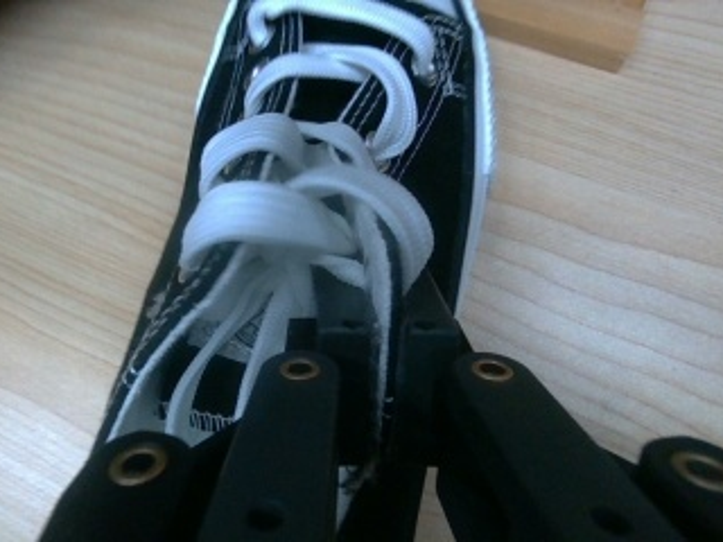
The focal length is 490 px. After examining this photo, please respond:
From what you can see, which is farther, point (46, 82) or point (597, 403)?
point (46, 82)

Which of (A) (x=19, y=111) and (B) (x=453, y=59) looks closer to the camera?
(B) (x=453, y=59)

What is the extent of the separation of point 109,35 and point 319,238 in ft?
0.537

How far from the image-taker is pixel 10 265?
158mm

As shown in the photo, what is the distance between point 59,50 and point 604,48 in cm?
21.0

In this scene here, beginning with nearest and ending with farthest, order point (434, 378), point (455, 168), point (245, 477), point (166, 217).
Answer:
point (245, 477) < point (434, 378) < point (455, 168) < point (166, 217)

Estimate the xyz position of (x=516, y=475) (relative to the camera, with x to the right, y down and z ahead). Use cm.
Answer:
(1.6, 2.2, 5.4)

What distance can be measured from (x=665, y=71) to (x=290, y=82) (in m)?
0.139

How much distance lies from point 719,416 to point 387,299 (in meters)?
0.117

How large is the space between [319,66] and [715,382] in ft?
0.486

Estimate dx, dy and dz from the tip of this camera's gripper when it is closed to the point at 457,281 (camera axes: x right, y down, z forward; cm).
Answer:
(2.7, -0.4, 2.1)

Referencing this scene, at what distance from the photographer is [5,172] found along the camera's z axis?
0.559 ft

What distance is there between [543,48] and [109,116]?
0.166 m

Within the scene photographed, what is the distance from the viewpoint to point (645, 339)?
0.155 m

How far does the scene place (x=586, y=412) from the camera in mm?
148

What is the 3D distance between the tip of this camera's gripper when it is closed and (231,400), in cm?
3.8

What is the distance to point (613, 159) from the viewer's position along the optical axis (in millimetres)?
176

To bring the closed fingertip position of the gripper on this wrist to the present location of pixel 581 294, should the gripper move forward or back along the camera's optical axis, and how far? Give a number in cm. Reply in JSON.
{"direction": "forward", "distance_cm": 4.7}

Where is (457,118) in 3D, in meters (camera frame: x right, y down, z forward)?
(0.028, -0.045, 0.149)

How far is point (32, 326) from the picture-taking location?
15.1 cm

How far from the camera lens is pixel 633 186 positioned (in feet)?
0.566

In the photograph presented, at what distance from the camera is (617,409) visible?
0.148 meters

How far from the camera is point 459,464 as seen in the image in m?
0.073

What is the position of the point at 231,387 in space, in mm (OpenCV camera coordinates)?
(-31, 27, 113)

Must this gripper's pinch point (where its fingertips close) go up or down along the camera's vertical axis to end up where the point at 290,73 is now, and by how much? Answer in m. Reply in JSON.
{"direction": "up", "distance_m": 0.066}

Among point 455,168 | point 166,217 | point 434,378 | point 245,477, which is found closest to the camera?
point 245,477

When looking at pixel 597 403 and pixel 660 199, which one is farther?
pixel 660 199
